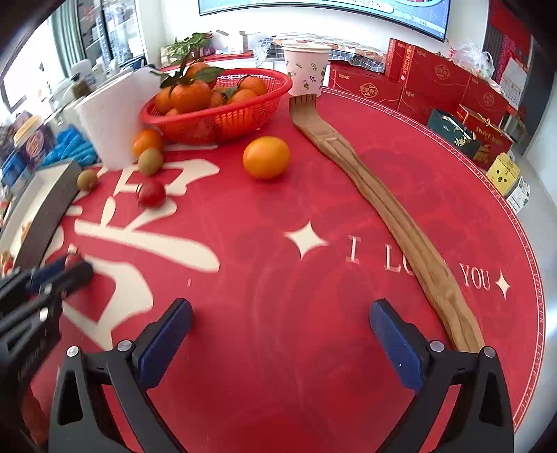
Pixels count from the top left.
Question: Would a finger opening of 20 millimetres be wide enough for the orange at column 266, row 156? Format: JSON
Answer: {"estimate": false}

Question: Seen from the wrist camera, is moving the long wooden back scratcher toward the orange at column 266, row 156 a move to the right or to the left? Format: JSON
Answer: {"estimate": "left"}

